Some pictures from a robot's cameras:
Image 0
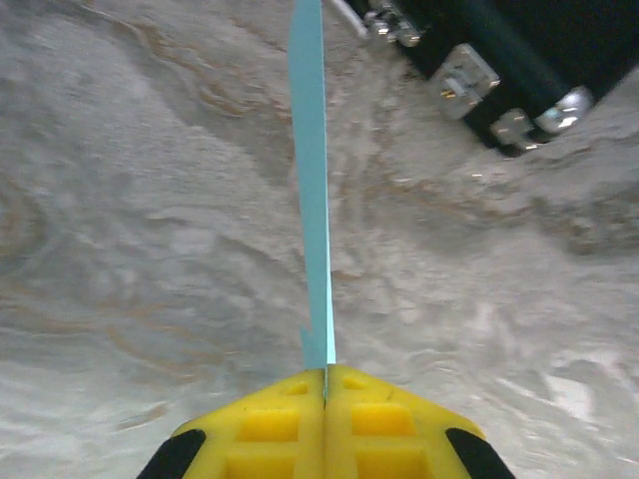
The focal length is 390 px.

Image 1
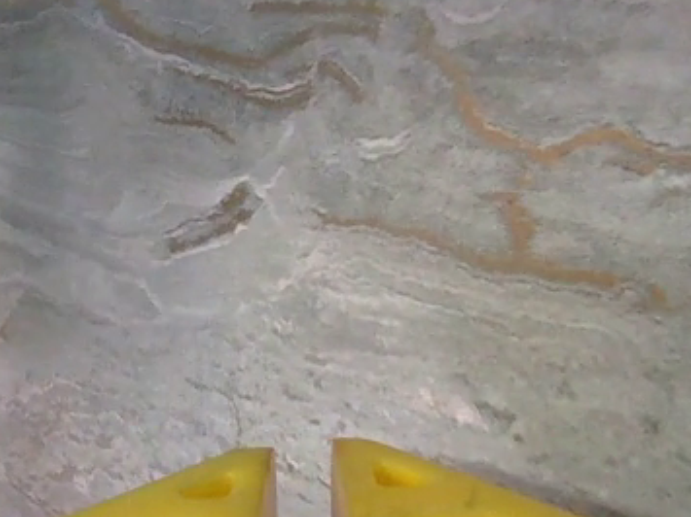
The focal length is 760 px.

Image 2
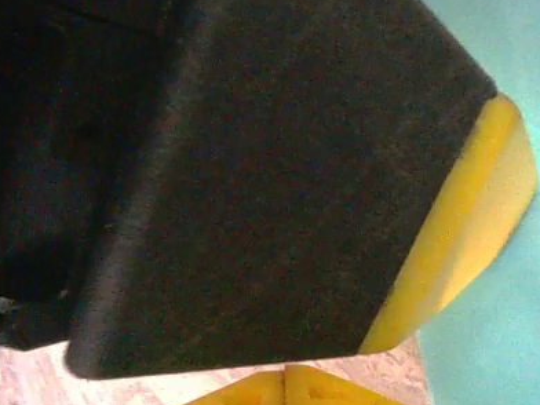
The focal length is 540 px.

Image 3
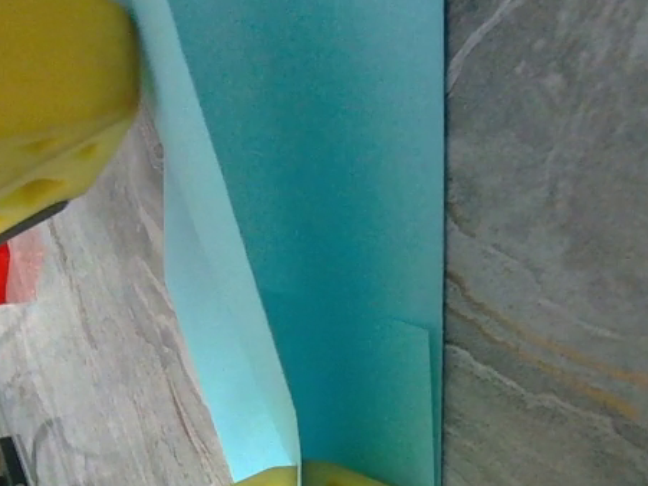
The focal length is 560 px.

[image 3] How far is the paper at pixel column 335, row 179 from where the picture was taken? About 8.8 centimeters
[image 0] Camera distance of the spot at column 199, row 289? About 20.8 centimeters
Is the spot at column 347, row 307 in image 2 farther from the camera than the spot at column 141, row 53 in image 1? No
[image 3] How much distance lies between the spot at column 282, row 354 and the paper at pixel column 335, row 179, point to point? About 3.1 centimeters
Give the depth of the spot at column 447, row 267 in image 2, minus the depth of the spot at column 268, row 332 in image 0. -14.4 centimeters
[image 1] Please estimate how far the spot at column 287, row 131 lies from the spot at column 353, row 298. About 2.6 centimeters
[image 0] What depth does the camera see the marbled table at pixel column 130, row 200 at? About 21.0 centimeters
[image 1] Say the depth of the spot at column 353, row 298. About 11.2 centimeters
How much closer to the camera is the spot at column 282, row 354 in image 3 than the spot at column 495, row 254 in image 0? 13.7 centimeters
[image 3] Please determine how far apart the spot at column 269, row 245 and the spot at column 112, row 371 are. About 13.6 centimeters
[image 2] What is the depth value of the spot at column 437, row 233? About 6.1 centimeters
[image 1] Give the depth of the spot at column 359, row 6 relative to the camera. About 9.9 centimeters
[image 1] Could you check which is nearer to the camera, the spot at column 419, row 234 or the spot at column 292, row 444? The spot at column 419, row 234
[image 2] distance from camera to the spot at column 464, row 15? About 9.2 centimeters
